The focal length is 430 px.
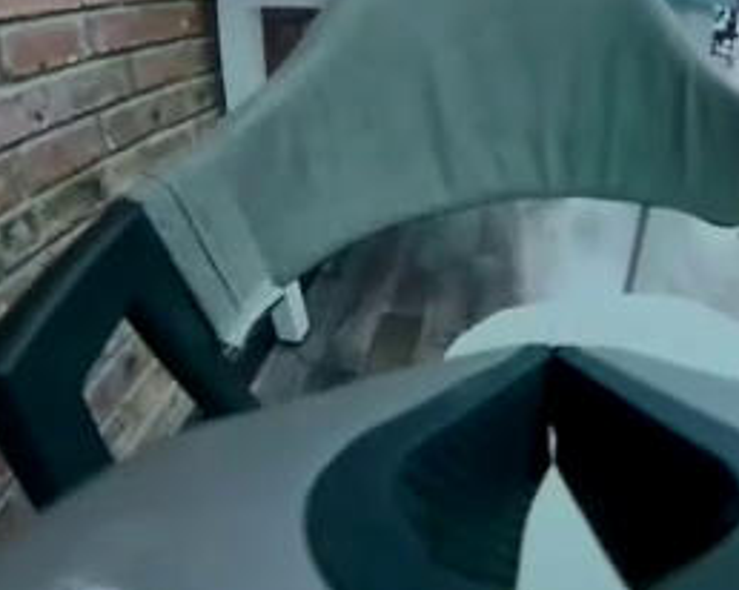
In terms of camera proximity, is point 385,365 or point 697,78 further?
point 385,365

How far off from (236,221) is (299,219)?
0.183ft

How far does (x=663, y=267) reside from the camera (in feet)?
3.46

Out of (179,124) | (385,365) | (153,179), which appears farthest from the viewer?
(385,365)

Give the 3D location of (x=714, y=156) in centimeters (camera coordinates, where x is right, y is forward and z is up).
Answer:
(29.6, 28.3, 10.5)

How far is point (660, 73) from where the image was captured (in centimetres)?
28.3

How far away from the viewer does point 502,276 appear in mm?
1123

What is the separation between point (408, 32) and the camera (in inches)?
11.63

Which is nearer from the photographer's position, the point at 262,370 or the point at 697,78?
the point at 697,78

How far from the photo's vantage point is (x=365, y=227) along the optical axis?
355 millimetres

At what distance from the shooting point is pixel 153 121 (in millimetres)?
588

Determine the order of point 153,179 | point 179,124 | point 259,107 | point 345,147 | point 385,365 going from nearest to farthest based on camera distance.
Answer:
point 153,179 → point 259,107 → point 345,147 → point 179,124 → point 385,365

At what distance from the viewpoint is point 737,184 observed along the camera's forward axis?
0.28 m

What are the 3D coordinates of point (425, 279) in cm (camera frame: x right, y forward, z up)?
(14.0, 114.8, 3.8)

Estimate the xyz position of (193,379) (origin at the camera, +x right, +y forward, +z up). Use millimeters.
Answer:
(-96, 258, -48)

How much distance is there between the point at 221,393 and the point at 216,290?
0.06 m

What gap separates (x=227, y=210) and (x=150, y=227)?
0.05m

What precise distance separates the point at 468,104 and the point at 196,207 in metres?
0.23

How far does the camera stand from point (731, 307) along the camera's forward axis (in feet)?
2.89

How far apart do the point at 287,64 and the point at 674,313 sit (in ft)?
1.23

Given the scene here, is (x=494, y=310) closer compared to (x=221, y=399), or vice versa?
(x=221, y=399)

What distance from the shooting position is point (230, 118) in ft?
0.84

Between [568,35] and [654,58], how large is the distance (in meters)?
0.09
